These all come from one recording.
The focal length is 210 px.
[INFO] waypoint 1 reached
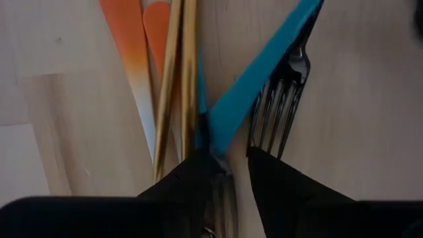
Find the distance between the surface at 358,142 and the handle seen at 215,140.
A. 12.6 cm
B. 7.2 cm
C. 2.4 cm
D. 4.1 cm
B.
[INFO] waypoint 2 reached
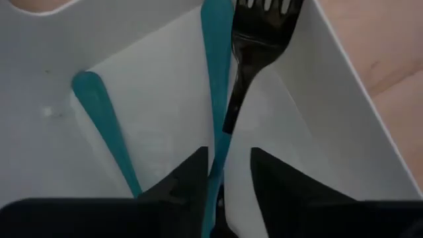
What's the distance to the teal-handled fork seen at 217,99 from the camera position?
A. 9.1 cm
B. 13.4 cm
B.
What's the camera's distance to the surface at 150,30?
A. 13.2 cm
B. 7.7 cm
A.
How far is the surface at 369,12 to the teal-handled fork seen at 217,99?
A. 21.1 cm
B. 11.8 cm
B.
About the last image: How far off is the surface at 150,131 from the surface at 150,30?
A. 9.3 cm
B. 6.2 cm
B.
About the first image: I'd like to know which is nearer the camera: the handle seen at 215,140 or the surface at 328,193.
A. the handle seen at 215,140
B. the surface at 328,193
B.
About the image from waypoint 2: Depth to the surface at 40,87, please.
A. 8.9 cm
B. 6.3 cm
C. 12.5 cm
C.
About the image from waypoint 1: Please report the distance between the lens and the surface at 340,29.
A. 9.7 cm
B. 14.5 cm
A.
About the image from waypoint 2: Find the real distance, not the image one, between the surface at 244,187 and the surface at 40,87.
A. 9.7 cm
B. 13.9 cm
B.
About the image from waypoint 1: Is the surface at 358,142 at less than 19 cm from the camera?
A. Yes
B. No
A.
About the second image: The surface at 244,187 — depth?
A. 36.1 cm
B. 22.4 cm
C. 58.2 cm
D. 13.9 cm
D.
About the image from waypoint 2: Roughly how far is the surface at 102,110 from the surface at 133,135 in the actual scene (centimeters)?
2.4 cm
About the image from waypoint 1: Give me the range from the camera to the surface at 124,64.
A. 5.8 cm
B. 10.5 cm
B.
